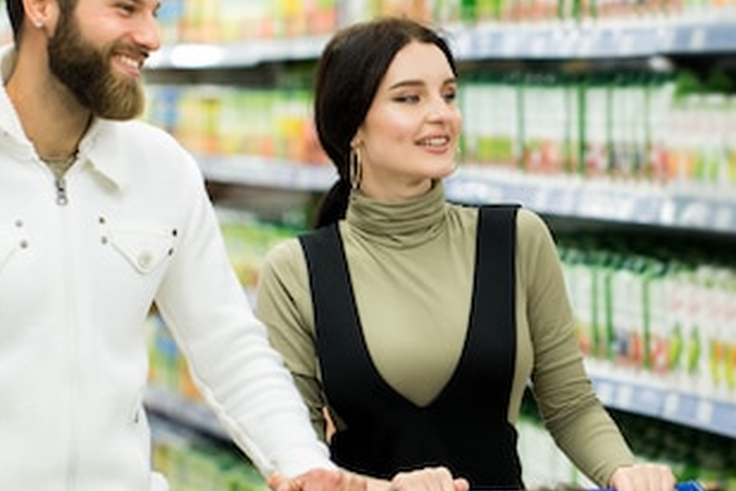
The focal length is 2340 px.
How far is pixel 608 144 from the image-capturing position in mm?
5800

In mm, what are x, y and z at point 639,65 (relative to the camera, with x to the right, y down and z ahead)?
(770, -510, 6647)

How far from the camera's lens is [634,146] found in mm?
5695

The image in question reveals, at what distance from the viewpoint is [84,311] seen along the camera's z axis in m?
2.72

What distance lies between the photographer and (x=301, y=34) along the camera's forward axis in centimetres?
754

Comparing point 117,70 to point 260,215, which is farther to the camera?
point 260,215

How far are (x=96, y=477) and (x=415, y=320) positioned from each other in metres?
0.77

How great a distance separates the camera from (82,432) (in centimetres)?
271

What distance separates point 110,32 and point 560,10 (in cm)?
340

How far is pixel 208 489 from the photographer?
7880mm

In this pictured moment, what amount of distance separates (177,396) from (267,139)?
109 cm

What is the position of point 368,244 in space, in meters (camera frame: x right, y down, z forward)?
(0.00, 0.00, 3.46)

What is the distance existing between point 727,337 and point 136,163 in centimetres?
275

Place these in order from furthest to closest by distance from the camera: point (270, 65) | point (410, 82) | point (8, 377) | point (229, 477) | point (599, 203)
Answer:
point (270, 65), point (229, 477), point (599, 203), point (410, 82), point (8, 377)

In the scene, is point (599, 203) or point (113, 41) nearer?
point (113, 41)

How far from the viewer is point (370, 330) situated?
133 inches

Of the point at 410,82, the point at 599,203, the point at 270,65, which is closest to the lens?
the point at 410,82

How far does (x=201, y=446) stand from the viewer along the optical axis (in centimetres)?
824

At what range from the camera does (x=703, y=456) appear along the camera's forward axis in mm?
5713

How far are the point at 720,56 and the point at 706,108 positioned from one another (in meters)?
0.90

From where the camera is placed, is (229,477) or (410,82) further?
(229,477)

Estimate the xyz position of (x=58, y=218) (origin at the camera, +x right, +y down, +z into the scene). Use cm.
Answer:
(-36, -3, 273)

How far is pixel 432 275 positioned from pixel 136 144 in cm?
70
